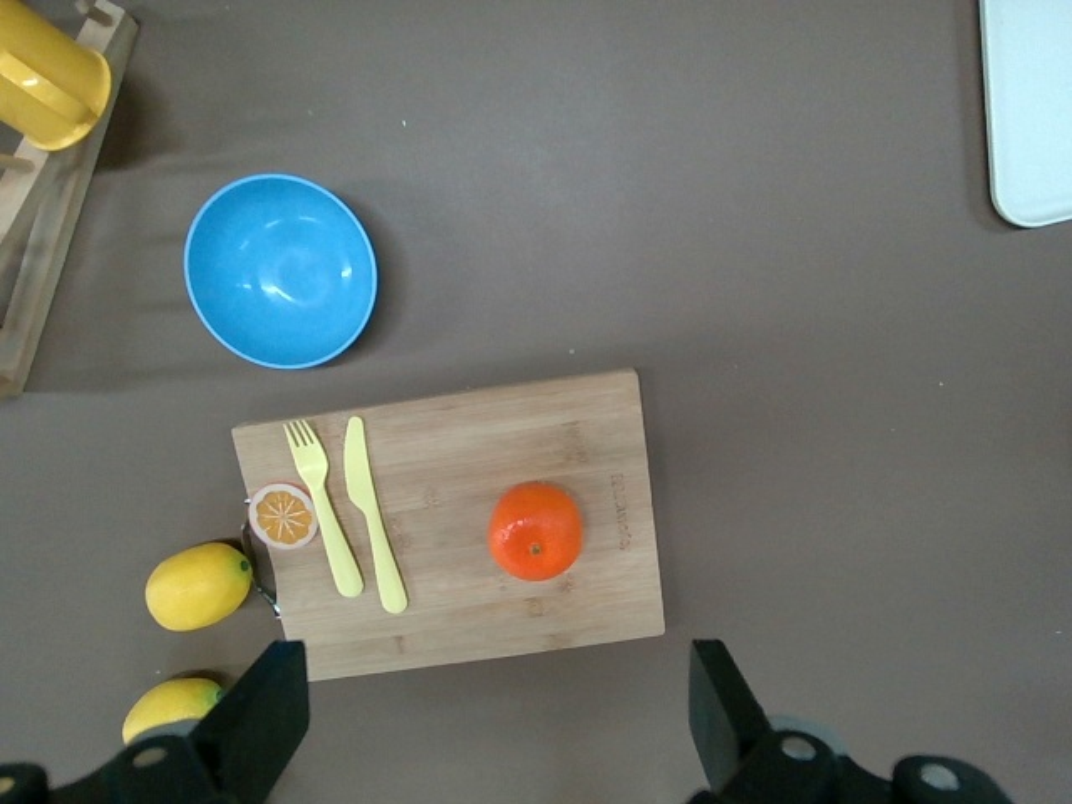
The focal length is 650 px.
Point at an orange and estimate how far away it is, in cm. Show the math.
Location: (536, 531)
Endpoints: (535, 483), (535, 580)
Size in the image = 580 − 483 = 97 px
Real size ≈ 7.4 cm
Distance from the camera = focal length × real size ÷ size in the image = 650 × 7.4 ÷ 97 = 49.6 cm
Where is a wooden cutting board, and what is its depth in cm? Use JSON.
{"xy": [486, 612], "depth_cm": 56.1}
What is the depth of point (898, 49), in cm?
47.5
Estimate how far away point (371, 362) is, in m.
0.521
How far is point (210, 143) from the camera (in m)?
0.480
